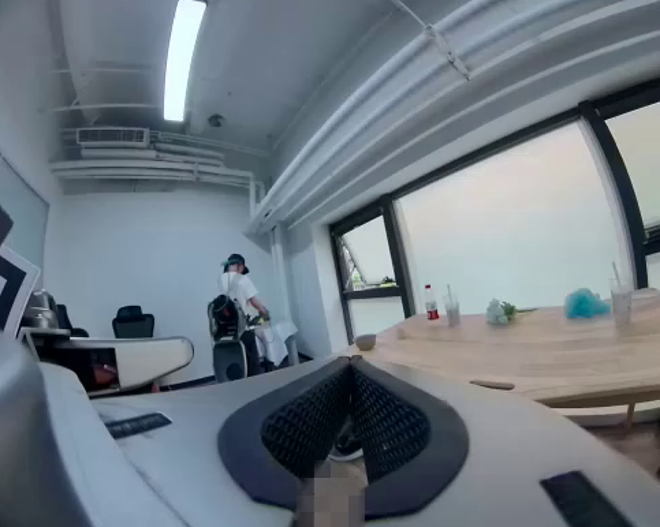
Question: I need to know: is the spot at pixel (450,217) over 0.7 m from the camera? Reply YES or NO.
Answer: YES

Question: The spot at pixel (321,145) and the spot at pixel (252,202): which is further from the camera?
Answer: The spot at pixel (252,202), by depth.

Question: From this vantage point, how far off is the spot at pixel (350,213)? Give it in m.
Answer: Its depth is about 2.19 m.

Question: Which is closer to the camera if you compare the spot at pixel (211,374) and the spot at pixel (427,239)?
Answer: The spot at pixel (427,239) is closer.

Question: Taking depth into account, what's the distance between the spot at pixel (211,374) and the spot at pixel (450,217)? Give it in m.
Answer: Straight line: 3.15 m.

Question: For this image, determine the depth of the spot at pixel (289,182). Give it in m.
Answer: Estimated at 1.71 m.

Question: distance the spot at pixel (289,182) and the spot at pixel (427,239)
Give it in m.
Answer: They're about 1.28 m apart.

